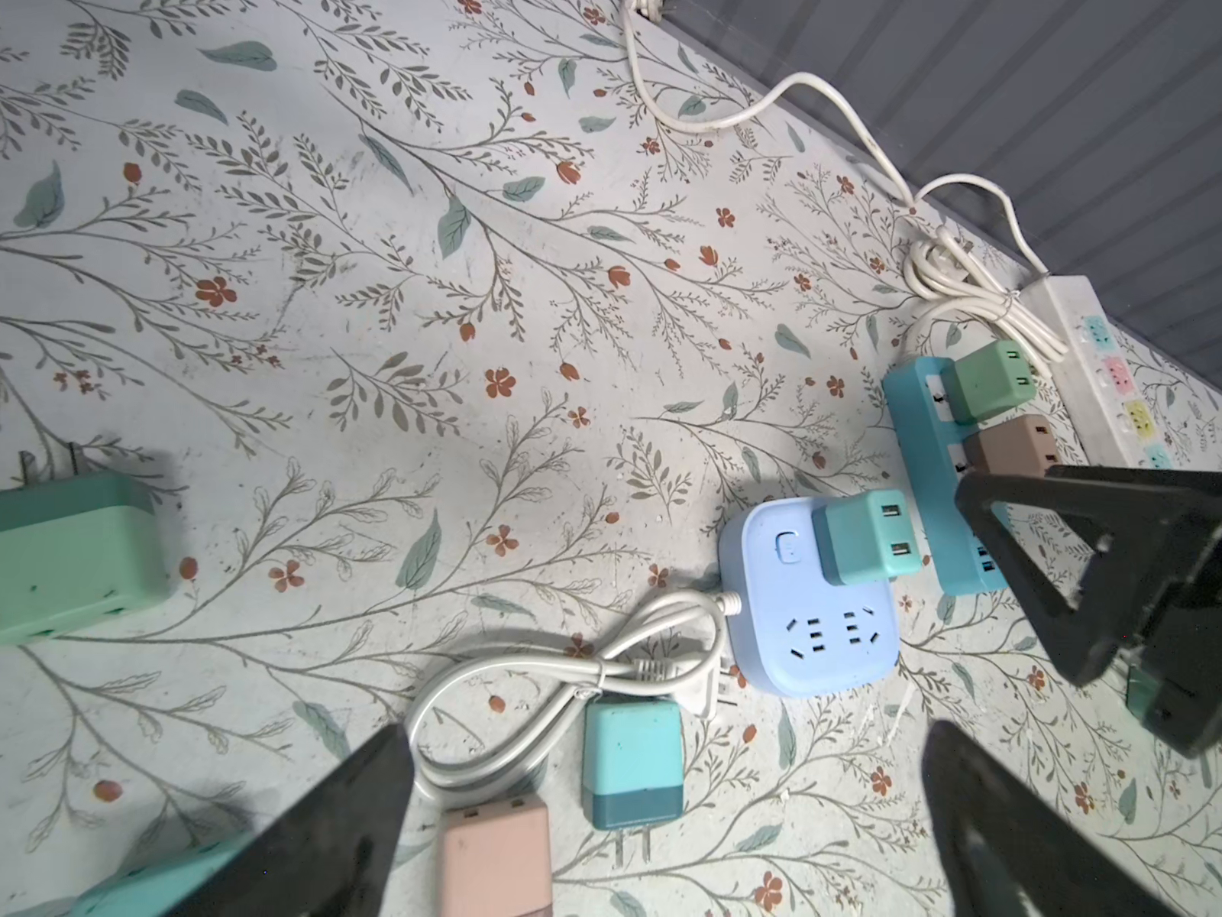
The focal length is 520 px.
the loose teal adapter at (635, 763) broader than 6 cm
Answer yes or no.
no

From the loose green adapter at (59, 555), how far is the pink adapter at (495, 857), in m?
About 0.179 m.

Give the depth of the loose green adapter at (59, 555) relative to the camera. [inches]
About 6.7 in from the camera.

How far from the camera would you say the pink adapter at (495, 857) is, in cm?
Estimated at 19.6 cm.

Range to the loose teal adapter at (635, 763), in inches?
It's about 8.9 in away.

